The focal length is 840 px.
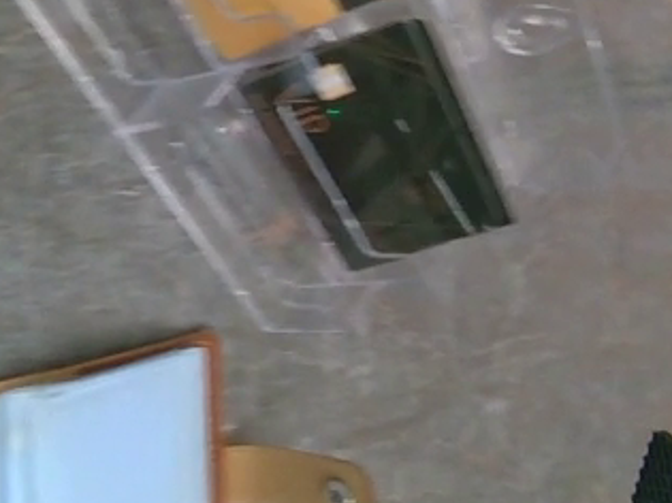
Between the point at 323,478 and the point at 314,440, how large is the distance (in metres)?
0.05

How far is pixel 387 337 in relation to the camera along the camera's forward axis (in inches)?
14.58

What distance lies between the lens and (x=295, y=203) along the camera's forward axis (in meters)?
0.31

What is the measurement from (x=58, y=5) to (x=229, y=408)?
0.15m

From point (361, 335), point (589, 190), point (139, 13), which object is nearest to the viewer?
point (139, 13)

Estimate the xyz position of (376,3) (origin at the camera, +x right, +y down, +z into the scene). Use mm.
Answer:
(11, -69, 229)

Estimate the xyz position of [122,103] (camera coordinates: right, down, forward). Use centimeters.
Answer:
(-6.3, -4.4, 24.0)

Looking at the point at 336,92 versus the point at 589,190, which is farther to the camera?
the point at 589,190

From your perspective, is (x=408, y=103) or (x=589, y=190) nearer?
(x=408, y=103)

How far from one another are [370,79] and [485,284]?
0.22 meters

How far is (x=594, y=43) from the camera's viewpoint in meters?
0.56

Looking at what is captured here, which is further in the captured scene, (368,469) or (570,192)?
(570,192)

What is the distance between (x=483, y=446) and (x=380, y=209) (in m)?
0.22

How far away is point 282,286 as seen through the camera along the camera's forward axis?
30.8 cm

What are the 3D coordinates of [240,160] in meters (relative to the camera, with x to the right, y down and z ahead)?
(-0.033, -0.031, 0.284)

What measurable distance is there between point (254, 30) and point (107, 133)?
0.05 meters

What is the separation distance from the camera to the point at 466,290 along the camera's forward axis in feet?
1.40

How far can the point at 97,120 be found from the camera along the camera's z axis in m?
0.23

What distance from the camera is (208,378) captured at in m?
0.27

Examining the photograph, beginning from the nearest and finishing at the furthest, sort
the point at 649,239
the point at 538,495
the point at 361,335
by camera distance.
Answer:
the point at 361,335 → the point at 538,495 → the point at 649,239

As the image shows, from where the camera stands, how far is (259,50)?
232 millimetres

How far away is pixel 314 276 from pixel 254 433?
62 millimetres

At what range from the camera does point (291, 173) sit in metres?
0.27
